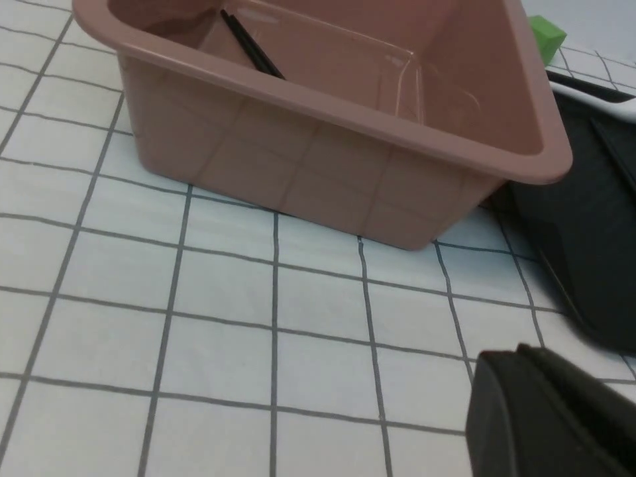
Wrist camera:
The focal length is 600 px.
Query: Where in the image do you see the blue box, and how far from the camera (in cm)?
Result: no blue box visible
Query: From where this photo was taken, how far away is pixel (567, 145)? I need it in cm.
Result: around 28.6 cm
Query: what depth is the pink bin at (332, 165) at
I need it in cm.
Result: around 28.2 cm
